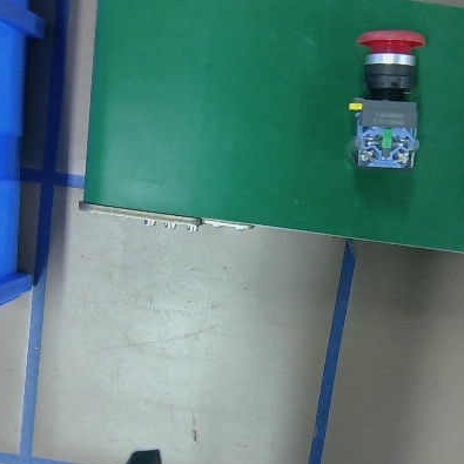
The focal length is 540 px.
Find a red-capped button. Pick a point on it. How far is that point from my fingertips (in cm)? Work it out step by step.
Where the fingertips would meet: pixel (333, 460), depth ≈ 16.0 cm
Red-capped button: pixel (383, 40), depth ≈ 32.5 cm
Forward = object depth − fingertip depth = 32.5 − 16.0 = 16.5 cm
Right of the fingertips ≈ 4.3 cm
Down from the fingertips ≈ -19.2 cm
Distance = √(forward² + right² + down²) = √(16.5² + 4.3² + (-19.2)²) = 25.7 cm
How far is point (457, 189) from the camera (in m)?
0.350
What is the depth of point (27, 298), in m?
0.432
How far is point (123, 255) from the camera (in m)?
0.427
